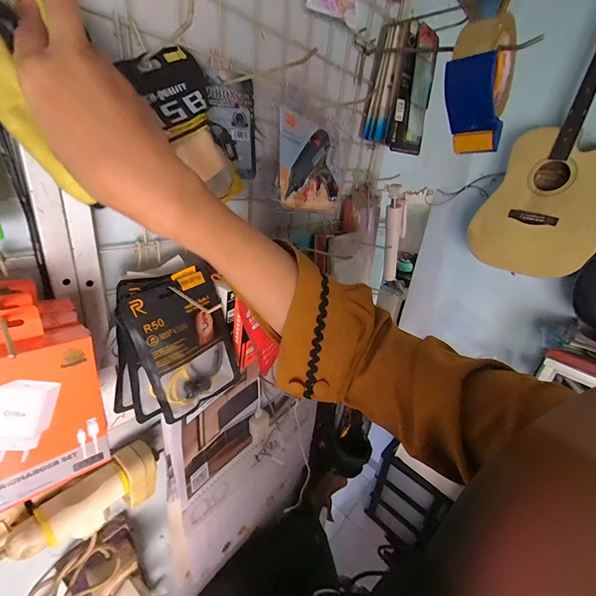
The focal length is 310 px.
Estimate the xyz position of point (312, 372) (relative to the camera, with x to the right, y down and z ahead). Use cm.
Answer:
(1.4, 7.1, 29.6)

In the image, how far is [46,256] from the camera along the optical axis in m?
0.28

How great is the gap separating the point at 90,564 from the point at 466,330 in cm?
155.8

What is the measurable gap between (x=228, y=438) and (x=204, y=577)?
391 mm

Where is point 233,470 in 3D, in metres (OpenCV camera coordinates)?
(-0.132, 0.355, 0.639)

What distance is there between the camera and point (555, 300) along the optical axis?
1.18 m

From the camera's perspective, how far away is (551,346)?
3.491 ft

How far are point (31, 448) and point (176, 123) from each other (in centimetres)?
29.5

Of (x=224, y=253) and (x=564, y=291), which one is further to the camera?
(x=564, y=291)

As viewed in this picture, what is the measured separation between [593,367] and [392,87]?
3.577 ft

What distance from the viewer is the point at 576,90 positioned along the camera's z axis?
96.4cm

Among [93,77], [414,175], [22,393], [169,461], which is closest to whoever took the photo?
[93,77]

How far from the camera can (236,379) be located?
15.50 inches

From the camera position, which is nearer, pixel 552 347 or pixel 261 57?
pixel 261 57

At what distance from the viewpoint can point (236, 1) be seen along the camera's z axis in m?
0.34

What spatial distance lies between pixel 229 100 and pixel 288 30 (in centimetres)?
15.7

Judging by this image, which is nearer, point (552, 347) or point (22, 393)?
point (22, 393)

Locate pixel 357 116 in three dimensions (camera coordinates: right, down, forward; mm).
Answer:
(113, -343, 586)

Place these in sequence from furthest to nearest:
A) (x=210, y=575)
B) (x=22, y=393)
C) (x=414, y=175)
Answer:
(x=414, y=175)
(x=210, y=575)
(x=22, y=393)

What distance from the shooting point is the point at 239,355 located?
0.41m

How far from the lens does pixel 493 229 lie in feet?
3.96

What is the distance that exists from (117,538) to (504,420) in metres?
0.55

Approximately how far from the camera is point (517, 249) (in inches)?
47.67
